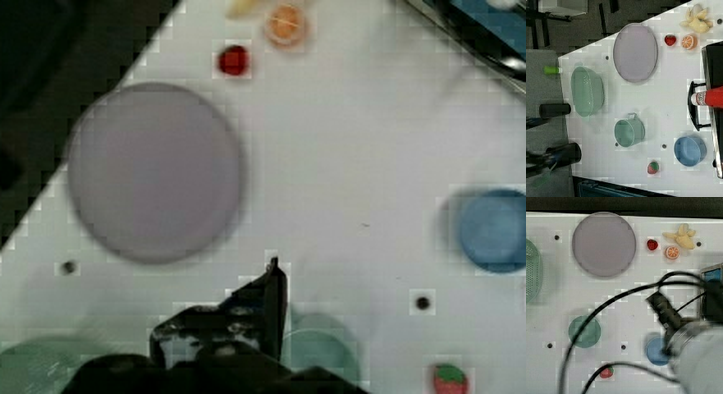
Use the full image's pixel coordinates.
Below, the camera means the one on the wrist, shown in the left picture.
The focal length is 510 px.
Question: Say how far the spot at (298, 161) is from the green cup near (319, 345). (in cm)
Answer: Estimated: 21.6 centimeters.

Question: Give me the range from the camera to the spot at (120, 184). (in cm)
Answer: The camera is 60.1 centimeters from the spot at (120, 184).

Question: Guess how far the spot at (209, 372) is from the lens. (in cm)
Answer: Close to 9.8 centimeters.

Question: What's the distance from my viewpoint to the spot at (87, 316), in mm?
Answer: The camera is 594 millimeters from the spot at (87, 316).

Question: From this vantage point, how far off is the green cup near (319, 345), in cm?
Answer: Looks like 58.9 centimeters.

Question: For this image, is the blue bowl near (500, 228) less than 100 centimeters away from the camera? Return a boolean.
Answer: True

